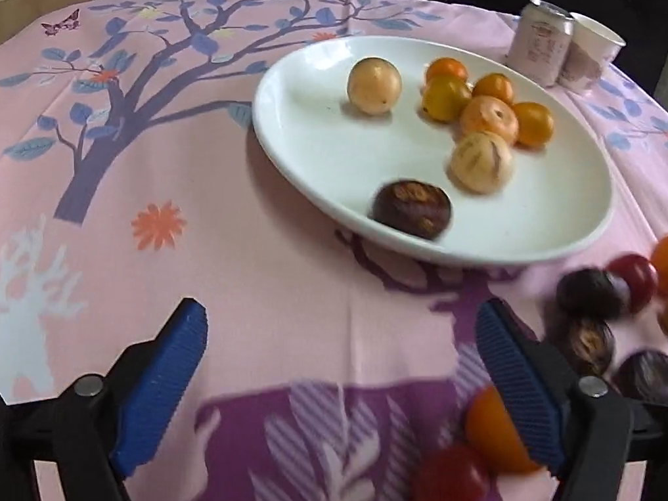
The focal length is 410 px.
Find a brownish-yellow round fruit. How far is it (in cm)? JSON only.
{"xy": [373, 85], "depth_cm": 28.0}
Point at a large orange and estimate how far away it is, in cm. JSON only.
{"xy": [494, 438], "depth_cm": 12.1}
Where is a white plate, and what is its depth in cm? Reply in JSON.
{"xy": [556, 203], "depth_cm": 25.2}
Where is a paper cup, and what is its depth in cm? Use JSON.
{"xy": [596, 44], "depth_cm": 36.3}
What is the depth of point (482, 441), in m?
0.125
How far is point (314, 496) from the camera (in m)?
0.125
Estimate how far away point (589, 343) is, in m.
0.162
